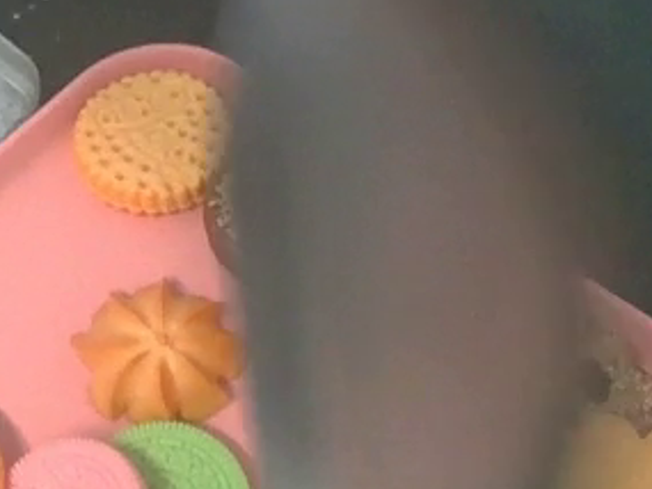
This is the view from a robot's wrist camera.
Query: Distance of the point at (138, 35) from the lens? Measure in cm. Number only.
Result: 32.5
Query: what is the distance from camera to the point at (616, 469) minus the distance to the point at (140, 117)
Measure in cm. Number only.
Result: -5.0
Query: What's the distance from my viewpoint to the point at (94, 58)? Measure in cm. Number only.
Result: 31.8
